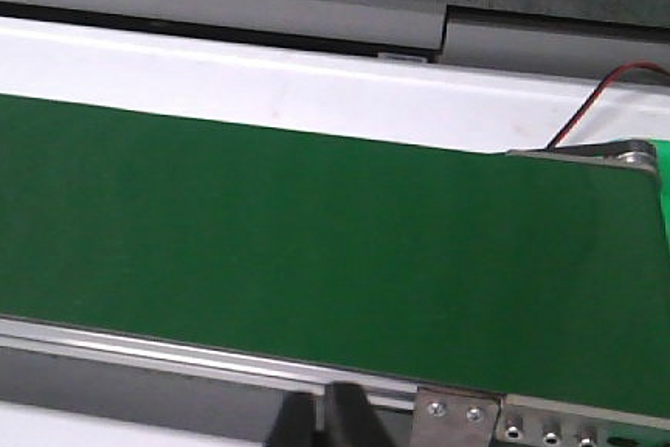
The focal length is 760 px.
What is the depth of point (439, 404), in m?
0.311
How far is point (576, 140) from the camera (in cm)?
52.2
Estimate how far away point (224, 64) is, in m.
0.580
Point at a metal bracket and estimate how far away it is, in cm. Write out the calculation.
Location: (453, 422)
Opposite edges: (412, 428), (488, 441)
Span in pixels = sqrt((488 - 412)^2 + (441 - 428)^2) = 77 px
Physical span ≈ 3.2 cm
Depth = focal length * physical span / span in pixels = 760 * 3.2 / 77 = 31.6 cm
